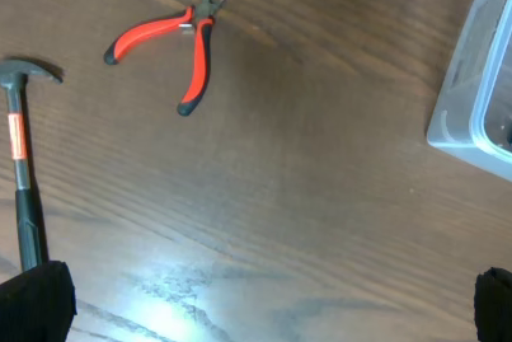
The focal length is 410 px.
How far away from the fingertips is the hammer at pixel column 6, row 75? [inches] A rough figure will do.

13 inches

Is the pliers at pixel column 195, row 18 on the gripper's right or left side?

left

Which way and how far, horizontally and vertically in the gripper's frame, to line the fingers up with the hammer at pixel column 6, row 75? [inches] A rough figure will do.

8 inches left, 1 inch down

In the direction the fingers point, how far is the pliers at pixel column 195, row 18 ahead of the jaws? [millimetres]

286 millimetres

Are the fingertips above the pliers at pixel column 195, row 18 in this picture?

no

